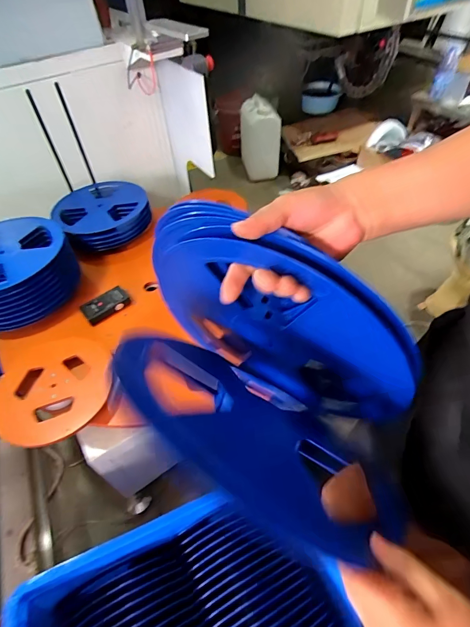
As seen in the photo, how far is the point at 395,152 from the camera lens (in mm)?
2104

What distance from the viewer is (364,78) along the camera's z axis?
7.527 ft

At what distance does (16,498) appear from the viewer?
109.9 cm

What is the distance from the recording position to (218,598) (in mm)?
681

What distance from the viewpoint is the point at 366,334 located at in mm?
347

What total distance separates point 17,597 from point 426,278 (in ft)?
5.764

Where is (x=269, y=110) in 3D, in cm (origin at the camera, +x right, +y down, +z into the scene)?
(21.8, -127.2, 220.1)

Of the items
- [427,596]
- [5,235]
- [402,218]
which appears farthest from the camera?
[5,235]

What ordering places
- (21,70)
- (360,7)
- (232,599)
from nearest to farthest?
(232,599) → (21,70) → (360,7)

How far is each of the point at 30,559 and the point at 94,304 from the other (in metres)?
0.775

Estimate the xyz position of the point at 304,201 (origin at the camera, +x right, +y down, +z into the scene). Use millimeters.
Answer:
(61, -98, 307)

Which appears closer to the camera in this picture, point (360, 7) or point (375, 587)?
point (375, 587)

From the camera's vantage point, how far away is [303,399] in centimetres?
50.7

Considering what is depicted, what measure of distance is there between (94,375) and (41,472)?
1.925 ft

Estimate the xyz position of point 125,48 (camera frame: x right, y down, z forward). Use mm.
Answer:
(-354, -855, 1136)

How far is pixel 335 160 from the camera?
2.308 m

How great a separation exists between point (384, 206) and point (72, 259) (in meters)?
0.919

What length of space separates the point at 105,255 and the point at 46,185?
0.377m

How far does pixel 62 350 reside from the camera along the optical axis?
2.920 ft

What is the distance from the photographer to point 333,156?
2.315 meters

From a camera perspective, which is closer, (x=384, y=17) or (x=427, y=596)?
(x=427, y=596)

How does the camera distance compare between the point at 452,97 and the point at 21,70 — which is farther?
the point at 452,97

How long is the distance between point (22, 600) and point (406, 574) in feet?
2.234
